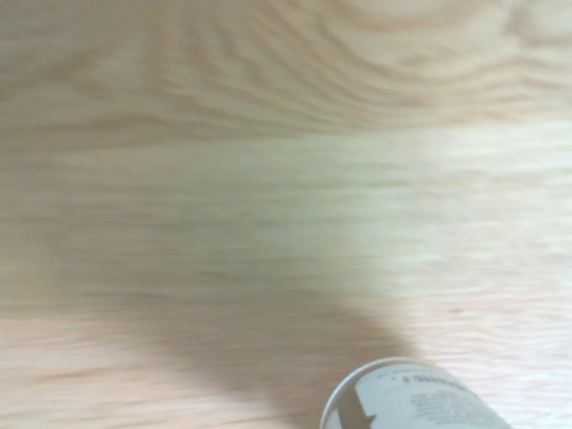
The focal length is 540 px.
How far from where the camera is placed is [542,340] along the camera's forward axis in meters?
0.178

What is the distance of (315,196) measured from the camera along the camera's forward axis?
174 mm

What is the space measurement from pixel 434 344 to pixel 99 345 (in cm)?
10.8

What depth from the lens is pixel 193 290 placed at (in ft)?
0.571

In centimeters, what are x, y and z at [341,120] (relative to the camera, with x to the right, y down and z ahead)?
(1.7, -2.8, 17.3)

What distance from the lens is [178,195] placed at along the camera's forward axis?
0.172 metres

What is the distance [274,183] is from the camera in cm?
17.3

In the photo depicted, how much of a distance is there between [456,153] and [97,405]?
14.0cm

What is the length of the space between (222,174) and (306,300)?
0.160 ft

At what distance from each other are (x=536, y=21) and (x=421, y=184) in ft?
0.203

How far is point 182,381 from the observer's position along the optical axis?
6.91 inches

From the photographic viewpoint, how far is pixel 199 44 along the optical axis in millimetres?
169

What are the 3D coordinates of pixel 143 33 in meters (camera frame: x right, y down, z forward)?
(-0.044, -0.054, 0.168)

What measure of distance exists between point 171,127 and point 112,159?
2.1cm

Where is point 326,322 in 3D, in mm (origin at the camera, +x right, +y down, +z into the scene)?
(13, 37, 176)

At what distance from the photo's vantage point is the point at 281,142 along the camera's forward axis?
17.3 centimetres

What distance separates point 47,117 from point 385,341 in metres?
0.128

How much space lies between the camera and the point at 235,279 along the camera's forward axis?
174mm
